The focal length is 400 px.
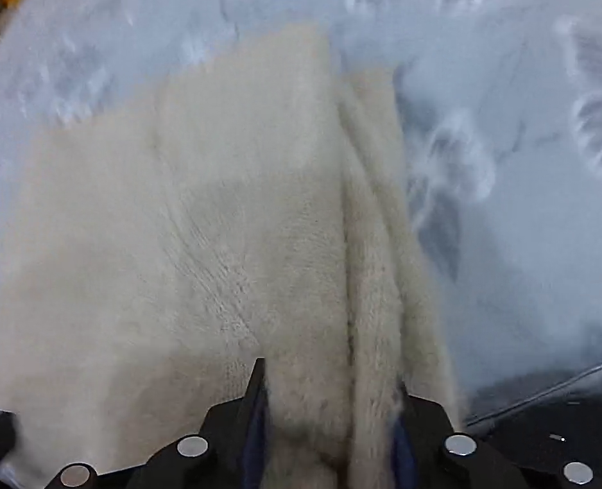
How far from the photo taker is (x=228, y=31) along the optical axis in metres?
0.307

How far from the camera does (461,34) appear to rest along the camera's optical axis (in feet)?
0.705

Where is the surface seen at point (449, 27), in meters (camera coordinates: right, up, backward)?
(0.094, 0.144, -0.220)

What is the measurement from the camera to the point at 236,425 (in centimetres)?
8.6

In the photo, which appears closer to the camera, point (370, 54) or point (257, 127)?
point (257, 127)

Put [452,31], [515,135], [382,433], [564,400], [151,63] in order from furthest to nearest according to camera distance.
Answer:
[151,63], [452,31], [515,135], [564,400], [382,433]

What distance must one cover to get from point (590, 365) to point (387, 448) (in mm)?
118

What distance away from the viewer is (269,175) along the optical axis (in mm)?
154

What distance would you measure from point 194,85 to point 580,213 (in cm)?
20.6

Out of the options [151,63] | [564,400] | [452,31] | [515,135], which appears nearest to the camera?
[564,400]

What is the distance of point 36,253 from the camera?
18.9 centimetres

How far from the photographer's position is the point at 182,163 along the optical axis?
17.6 centimetres

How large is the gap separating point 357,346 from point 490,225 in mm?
106

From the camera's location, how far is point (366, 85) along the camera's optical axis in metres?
0.211

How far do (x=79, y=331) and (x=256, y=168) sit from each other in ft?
0.358

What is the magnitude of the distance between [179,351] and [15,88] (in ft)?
2.472

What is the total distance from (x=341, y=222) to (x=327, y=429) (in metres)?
0.068

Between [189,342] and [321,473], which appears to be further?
[189,342]

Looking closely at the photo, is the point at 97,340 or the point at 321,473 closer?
the point at 321,473

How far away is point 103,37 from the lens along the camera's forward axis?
439 millimetres

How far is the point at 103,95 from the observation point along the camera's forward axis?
37.0 cm

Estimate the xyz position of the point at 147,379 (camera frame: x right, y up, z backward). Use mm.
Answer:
(-59, -50, -138)

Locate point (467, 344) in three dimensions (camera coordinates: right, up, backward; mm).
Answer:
(75, -44, -164)
